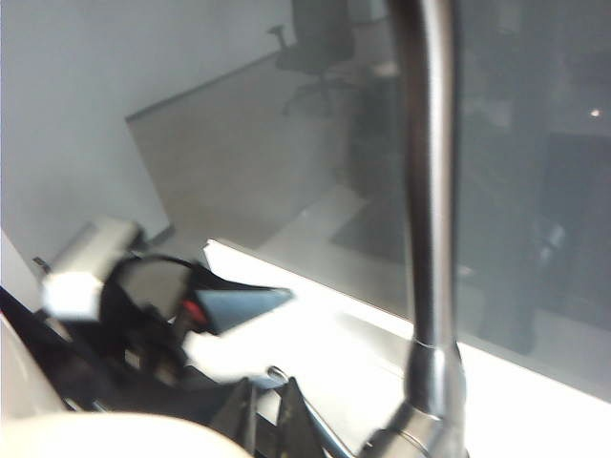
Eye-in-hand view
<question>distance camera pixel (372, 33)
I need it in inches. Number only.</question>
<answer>9.9</answer>
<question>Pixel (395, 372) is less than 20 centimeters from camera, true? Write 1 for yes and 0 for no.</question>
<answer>0</answer>
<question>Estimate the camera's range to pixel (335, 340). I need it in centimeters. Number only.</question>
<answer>43.9</answer>
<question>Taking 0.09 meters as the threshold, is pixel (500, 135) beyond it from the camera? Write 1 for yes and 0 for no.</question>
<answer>1</answer>
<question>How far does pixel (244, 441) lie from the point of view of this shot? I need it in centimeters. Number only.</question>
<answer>8.3</answer>
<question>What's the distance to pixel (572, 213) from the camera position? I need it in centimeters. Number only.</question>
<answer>23.2</answer>
